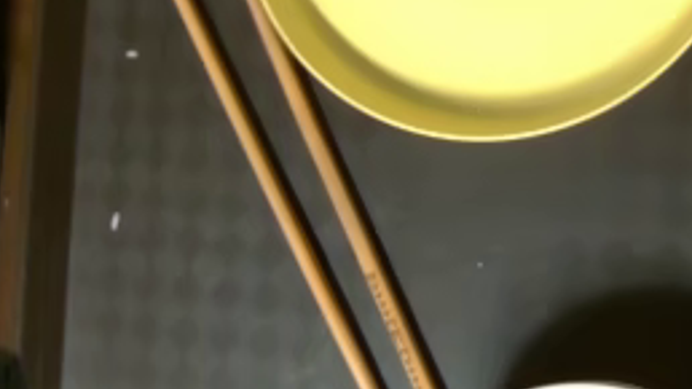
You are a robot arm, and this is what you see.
> Pixel (x=170, y=25) vs pixel (x=682, y=344): is the first one nearer the camera? Yes or no?
no
> Please tell me the depth of pixel (x=564, y=197) as seen from the camera. (in metres) Answer in a sentence.
I'd estimate 0.303 m.
> Along the viewing direction, how far away is pixel (x=417, y=116) (metres)? Tell me briefly.
Roughly 0.312 m.
> Okay, how far behind pixel (x=414, y=213) does pixel (x=12, y=296) sit (metres)? Tell me briefly.
0.068 m behind.
